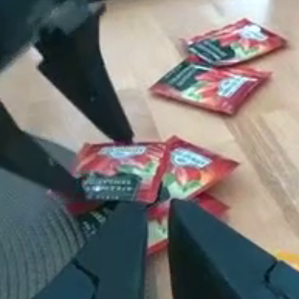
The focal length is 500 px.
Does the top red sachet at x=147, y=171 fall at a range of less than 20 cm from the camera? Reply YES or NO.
NO
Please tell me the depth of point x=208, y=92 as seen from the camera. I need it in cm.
Approximately 39.1 cm.
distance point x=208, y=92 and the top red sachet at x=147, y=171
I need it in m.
Looks like 0.114 m.
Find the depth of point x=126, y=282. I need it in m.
That's 0.069 m.
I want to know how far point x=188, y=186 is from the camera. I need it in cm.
Depth: 30.0 cm.
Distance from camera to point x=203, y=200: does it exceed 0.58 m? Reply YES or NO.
NO
